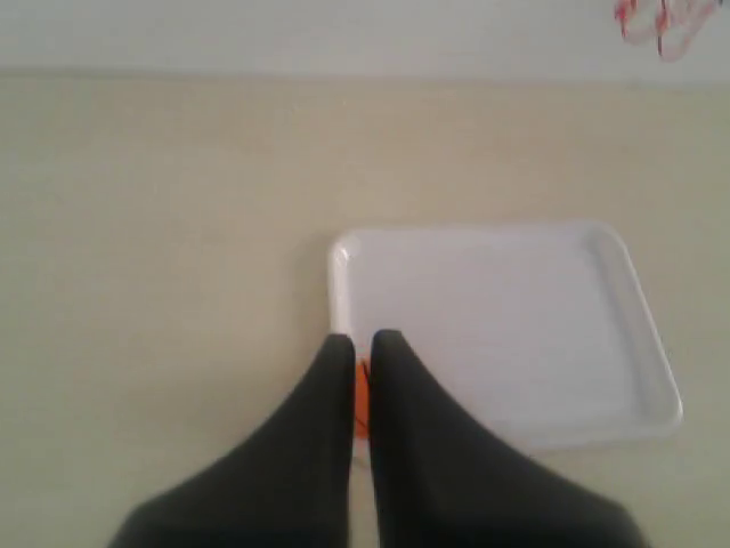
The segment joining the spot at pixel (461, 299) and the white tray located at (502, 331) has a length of 43 mm.
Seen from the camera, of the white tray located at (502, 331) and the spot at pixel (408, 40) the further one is the spot at pixel (408, 40).
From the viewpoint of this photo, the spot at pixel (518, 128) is 596 mm away.
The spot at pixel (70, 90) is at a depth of 579 mm.
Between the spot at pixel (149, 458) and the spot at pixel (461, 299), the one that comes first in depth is the spot at pixel (149, 458).
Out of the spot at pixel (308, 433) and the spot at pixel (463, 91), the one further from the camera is the spot at pixel (463, 91).
